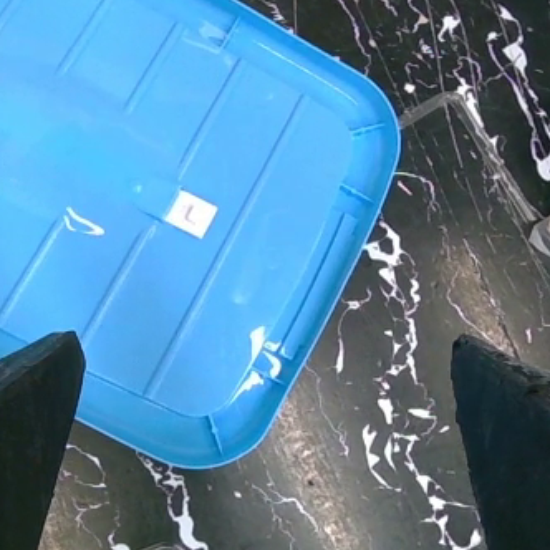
Q1. What is the forward (approach-axis) distance from the jaw tips to the blue lid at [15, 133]?
A1. around 190 mm

Q2. Left or right: which way must the jaws travel to line up with the blue lid?
A2. left

